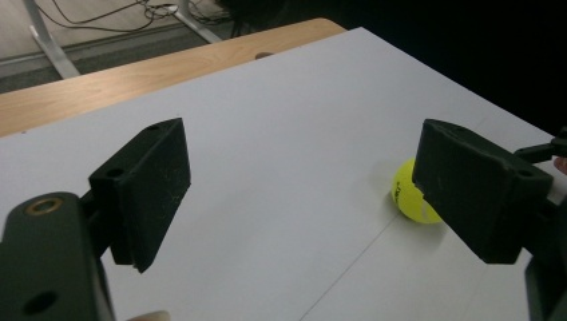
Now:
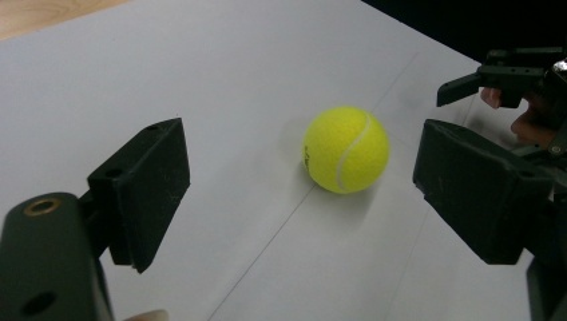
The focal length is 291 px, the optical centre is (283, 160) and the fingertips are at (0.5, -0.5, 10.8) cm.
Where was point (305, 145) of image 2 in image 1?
[397, 181]
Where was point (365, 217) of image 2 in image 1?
[440, 244]
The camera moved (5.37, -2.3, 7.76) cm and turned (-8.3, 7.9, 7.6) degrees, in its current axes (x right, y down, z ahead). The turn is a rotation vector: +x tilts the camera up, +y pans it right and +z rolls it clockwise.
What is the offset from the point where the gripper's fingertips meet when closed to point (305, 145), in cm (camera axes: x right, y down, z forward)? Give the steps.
Same point in image 1: (397, 181)
Lens distortion: small
Without the rotation = (397, 181) rotated by (8.3, -7.9, -7.6) degrees = (352, 127)
Disparity in x = 352 − 305 = 47 px
Pixels from centre = 352 − 283 = 69 px
Depth = (focal length × move right − pixels from centre × move ahead) ÷ disparity = (291 × 5.37 − 69 × 7.76) ÷ 47 = (1562.67 − 535.44) ÷ 47 = 1027.23 ÷ 47 = 21.9 cm
Right of the camera = (x − centre x) × depth ÷ focal length = (305 − 283) × 21.9 ÷ 291 = 1.7 cm
Down from the camera = (y − centre y) × depth ÷ focal length = (145 − 160) × 21.9 ÷ 291 = -1.1 cm
Offset = (right, down, depth) − fingertips = (1.7, -1.1, 21.9) − (0.5, -0.5, 10.8) = (1.2, -0.6, 11.1) cm
Would the fingertips close on that exact spot? no
